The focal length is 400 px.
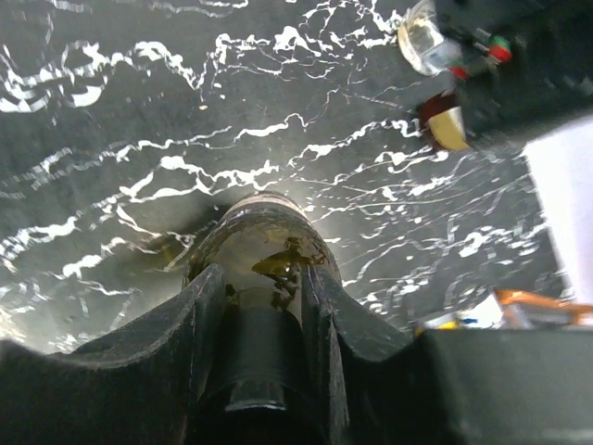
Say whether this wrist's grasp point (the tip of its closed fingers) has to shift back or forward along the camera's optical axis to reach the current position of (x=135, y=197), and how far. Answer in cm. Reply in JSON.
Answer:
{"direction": "forward", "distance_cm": 19.9}

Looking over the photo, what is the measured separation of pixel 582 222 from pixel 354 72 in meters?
0.424

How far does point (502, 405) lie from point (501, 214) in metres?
0.612

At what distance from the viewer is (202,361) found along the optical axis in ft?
0.337

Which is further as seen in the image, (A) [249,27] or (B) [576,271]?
(B) [576,271]

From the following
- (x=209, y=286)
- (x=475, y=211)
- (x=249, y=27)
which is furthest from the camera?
(x=475, y=211)

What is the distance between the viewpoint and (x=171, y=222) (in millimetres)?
360

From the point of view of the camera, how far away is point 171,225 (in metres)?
0.360

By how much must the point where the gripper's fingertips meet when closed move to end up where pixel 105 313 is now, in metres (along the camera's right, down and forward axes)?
(-0.147, 0.056, 0.178)

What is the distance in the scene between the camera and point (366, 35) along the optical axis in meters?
0.492

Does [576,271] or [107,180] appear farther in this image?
[576,271]

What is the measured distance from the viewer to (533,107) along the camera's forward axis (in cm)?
14.5

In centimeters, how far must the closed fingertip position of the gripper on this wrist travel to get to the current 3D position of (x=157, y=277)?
23.1

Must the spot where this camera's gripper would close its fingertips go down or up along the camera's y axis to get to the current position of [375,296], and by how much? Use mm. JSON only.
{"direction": "down", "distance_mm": 64}

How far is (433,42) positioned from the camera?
18.88 inches

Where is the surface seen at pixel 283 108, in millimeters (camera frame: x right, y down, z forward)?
(-14, -121, 427)

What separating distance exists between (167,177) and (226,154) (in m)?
0.063

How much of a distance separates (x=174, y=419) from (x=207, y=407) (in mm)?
14

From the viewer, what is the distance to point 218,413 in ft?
0.285

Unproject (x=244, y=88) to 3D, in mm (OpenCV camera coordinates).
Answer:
(-54, -136, 408)

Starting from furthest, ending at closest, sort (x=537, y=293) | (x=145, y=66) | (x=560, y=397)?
(x=537, y=293) → (x=145, y=66) → (x=560, y=397)

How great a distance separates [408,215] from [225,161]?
9.23 inches

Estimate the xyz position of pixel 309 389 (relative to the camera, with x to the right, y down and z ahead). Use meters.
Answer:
(0.003, 0.042, 0.100)

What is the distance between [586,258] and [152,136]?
2.121ft

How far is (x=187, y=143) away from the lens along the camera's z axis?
14.74 inches

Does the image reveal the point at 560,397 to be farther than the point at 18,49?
No

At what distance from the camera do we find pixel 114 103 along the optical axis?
34.8 cm
